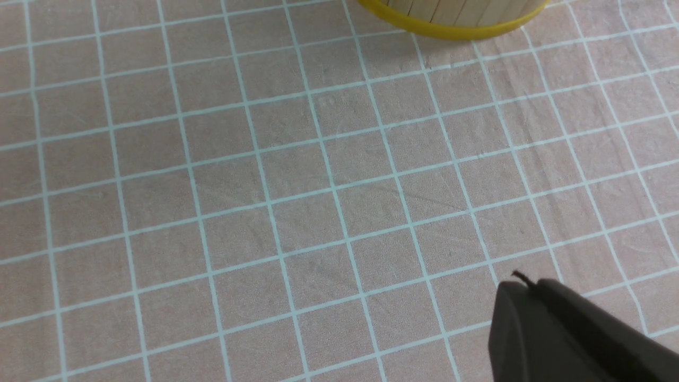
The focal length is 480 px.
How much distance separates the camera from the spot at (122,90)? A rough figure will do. Approx. 351 mm
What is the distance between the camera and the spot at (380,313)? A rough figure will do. Approx. 325 mm
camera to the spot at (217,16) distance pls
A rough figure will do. Approx. 381 mm
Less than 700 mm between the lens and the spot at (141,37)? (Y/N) Y
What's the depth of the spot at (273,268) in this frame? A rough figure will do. Approx. 326 mm
